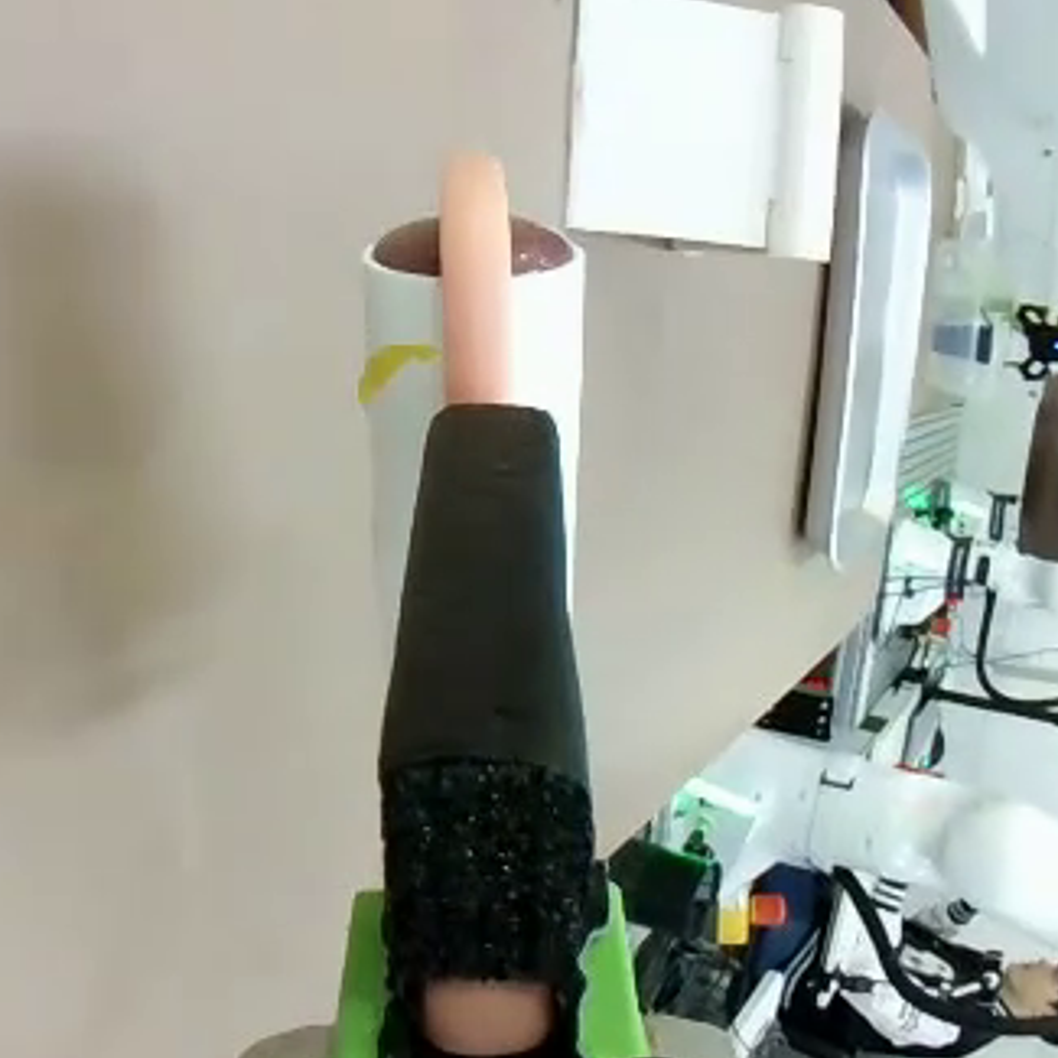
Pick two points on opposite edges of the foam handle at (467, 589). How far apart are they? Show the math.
Actual size: about 1.8 cm
Edges: (403, 585), (569, 596)
Apparent size = sqrt((569 - 403)^2 + (596 - 585)^2) = 166 px
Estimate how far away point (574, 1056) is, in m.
0.11
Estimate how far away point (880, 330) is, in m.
1.00
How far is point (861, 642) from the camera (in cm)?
214.9
